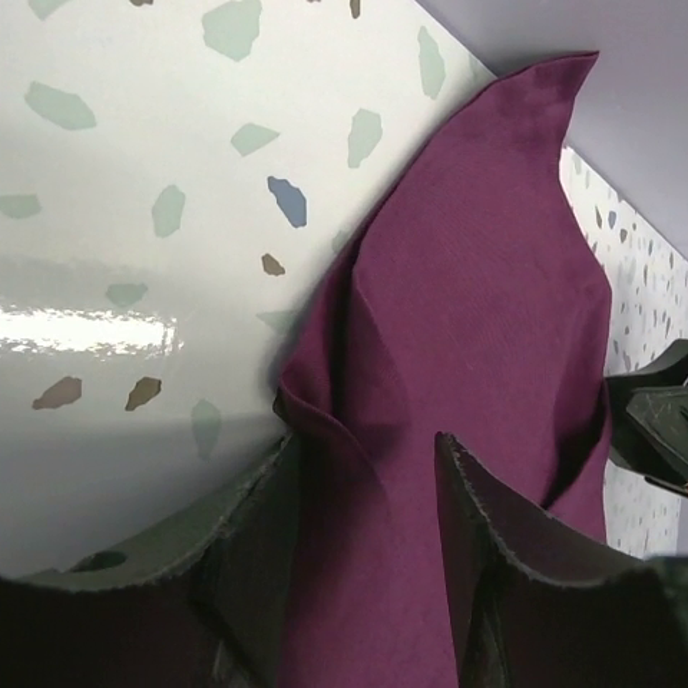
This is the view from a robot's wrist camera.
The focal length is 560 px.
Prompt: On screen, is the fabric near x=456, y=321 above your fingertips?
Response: Yes.

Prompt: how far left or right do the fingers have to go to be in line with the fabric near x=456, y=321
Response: About 2.9 centimeters to the right, I think.

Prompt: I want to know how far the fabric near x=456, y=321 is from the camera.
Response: The camera is 20.4 centimeters from the fabric near x=456, y=321.

